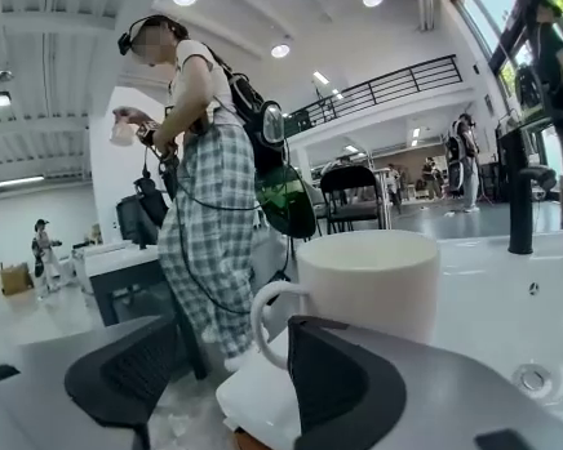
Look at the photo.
What depth would a depth sensor at the camera report for the spot at column 184, row 369? Roughly is fine. Use a full sentence. -> Along the camera's viewing axis, the spot at column 184, row 369 is 91 cm out.
What depth would a depth sensor at the camera report for the spot at column 168, row 183? Roughly is fine. Use a full sentence. -> Along the camera's viewing axis, the spot at column 168, row 183 is 133 cm out.
What depth would a depth sensor at the camera report for the spot at column 94, row 65? Roughly is fine. Use a full sentence. -> Along the camera's viewing axis, the spot at column 94, row 65 is 105 cm out.
What depth would a depth sensor at the camera report for the spot at column 217, row 226? Roughly is fine. Use a full sentence. -> Along the camera's viewing axis, the spot at column 217, row 226 is 57 cm out.
What depth would a depth sensor at the camera report for the spot at column 91, row 275? Roughly is fine. Use a full sentence. -> Along the camera's viewing axis, the spot at column 91, row 275 is 49 cm out.
What depth would a depth sensor at the camera report for the spot at column 202, row 250? Roughly is fine. Use a full sentence. -> Along the camera's viewing axis, the spot at column 202, row 250 is 56 cm out.
